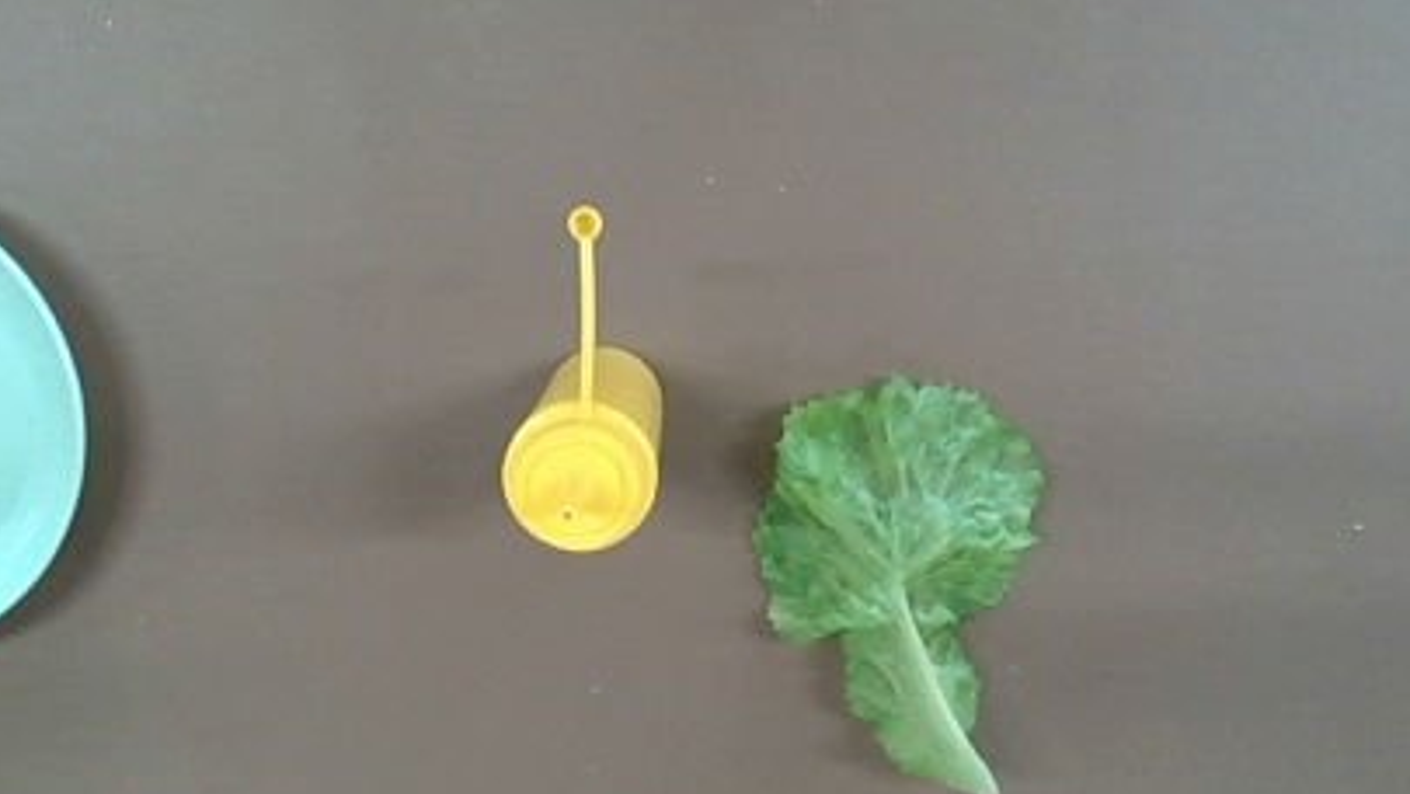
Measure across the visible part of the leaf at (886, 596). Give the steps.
Actual span ≈ 13.8 cm
Edges: (868, 718), (918, 384)
Span in the image = √((918 − 868)² + (718 − 384)²) = 338 px
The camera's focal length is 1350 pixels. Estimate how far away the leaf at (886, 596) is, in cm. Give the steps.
Depth = focal length × actual span / span in the image = 1350 × 13.8 / 338 = 55.1 cm
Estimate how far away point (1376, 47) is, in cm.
51.7
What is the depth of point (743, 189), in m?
0.534
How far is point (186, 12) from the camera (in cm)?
52.6
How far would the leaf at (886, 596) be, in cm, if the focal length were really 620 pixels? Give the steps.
Depth = focal length × actual span / span in the image = 620 × 13.8 / 338 = 25.3 cm
